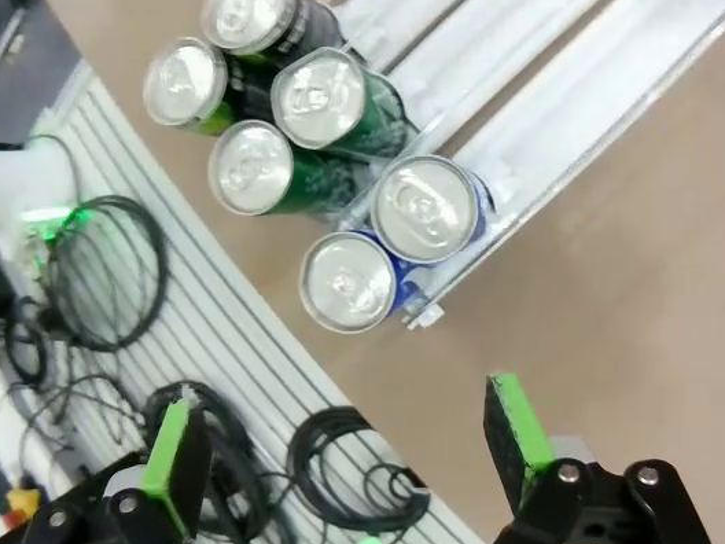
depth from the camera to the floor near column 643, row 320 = 12.9 inches
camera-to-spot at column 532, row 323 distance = 14.0 inches
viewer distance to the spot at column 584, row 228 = 13.2 inches
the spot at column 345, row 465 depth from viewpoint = 22.9 inches
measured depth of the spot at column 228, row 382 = 24.8 inches
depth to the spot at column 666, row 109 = 12.0 inches
